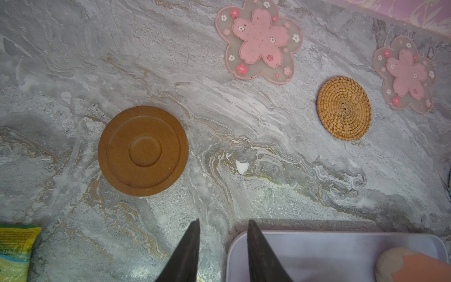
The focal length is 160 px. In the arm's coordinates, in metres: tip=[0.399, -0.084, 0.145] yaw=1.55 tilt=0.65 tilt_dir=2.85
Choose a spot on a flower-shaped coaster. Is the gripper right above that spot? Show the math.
Flower-shaped coaster: pixel (262, 35)
Where the gripper would land: (205, 191)
Offset right in the picture ≈ 0.092 m
Offset up in the picture ≈ 0.237 m
Picture right, in the arm's axes = (cos(yaw), sin(yaw)) = (cos(1.55), sin(1.55)) = (0.021, 1.000)
Picture up, in the arm's axes = (-sin(yaw), cos(yaw)) = (-1.000, 0.021)
Move = offset right × picture right + offset up × picture up = 0.092 × (0.021, 1.000) + 0.237 × (-1.000, 0.021) = (-0.235, 0.097) m
New position = tip + move = (0.399, -0.084) + (-0.235, 0.097) = (0.164, 0.013) m
Length of the move = √((-0.235)² + 0.097²) = 0.254 m
Lined up (within 0.02 m)? 0.254 ≥ 0.02, so no
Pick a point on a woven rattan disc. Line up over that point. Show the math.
Woven rattan disc: pixel (343, 105)
Where the gripper would land: (205, 191)
Offset right in the picture ≈ 0.239 m
Offset up in the picture ≈ 0.130 m
Picture right, in the arm's axes = (cos(yaw), sin(yaw)) = (cos(1.55), sin(1.55)) = (0.021, 1.000)
Picture up, in the arm's axes = (-sin(yaw), cos(yaw)) = (-1.000, 0.021)
Move = offset right × picture right + offset up × picture up = 0.239 × (0.021, 1.000) + 0.130 × (-1.000, 0.021) = (-0.125, 0.242) m
New position = tip + move = (0.399, -0.084) + (-0.125, 0.242) = (0.274, 0.158) m
Length of the move = √((-0.125)² + 0.242²) = 0.272 m
Already lined up (within 0.02 m)? 0.272 ≥ 0.02, so no
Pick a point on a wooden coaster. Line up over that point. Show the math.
Wooden coaster: pixel (143, 143)
Where the gripper would land: (205, 191)
Offset right in the picture ≈ -0.083 m
Offset up in the picture ≈ 0.062 m
Picture right, in the arm's axes = (cos(yaw), sin(yaw)) = (cos(1.55), sin(1.55)) = (0.021, 1.000)
Picture up, in the arm's axes = (-sin(yaw), cos(yaw)) = (-1.000, 0.021)
Move = offset right × picture right + offset up × picture up = -0.083 × (0.021, 1.000) + 0.062 × (-1.000, 0.021) = (-0.064, -0.082) m
New position = tip + move = (0.399, -0.084) + (-0.064, -0.082) = (0.335, -0.166) m
Length of the move = √((-0.064)² + (-0.082)²) = 0.104 m
Already lined up (within 0.02 m)? 0.104 ≥ 0.02, so no
